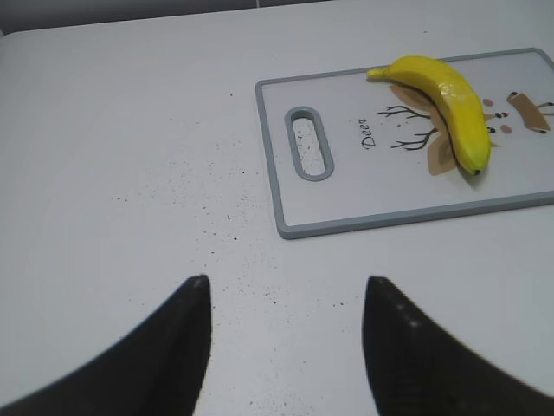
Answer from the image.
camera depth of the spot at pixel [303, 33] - 57.0 centimetres
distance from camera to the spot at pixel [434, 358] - 7.8 centimetres
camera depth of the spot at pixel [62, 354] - 32.7 centimetres
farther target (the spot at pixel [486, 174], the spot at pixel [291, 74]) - The spot at pixel [291, 74]
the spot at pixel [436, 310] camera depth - 33.6 centimetres
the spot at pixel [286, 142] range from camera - 44.6 centimetres
